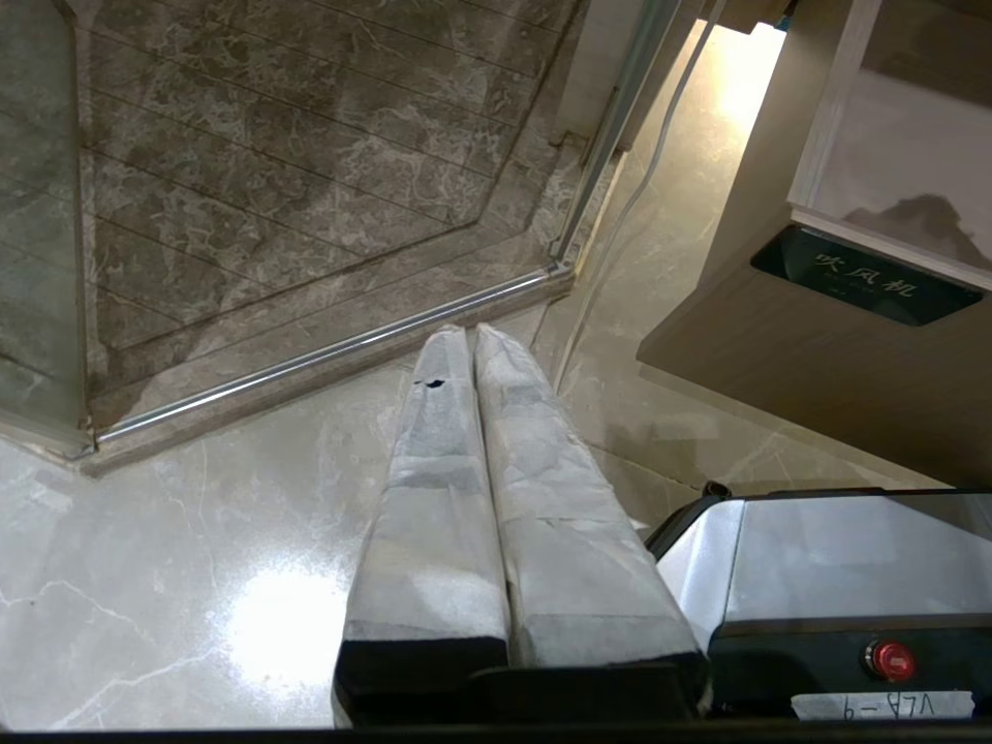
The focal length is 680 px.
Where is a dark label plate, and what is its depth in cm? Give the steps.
Pixel: (865, 279)
Edge pixels: (766, 242), (954, 312)
Apparent size = √((954 - 766)² + (312 - 242)²) = 201 px
Physical size ≈ 9.4 cm
Depth = focal length · physical size / apparent size = 680 · 9.4 / 201 = 31.8 cm
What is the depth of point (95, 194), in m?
0.786
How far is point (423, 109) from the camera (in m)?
0.825
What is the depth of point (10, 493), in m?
0.710
